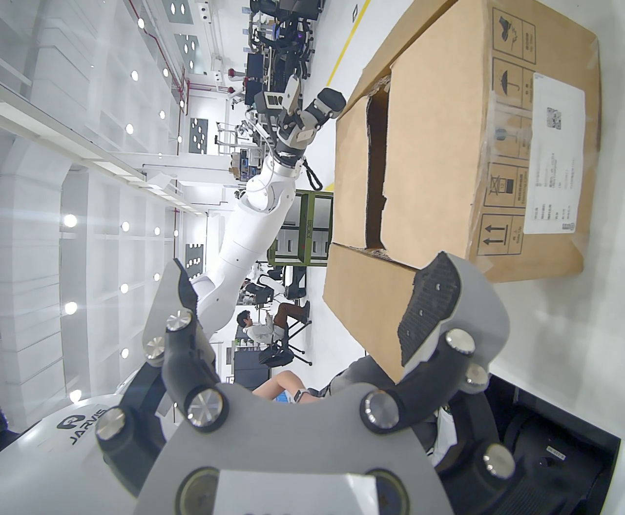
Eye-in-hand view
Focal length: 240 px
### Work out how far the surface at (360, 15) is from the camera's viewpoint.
approx. 80.8 inches

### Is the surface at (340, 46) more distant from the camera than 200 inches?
no

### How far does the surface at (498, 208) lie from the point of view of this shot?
approx. 6.2 inches

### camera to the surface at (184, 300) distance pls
approx. 3.7 inches

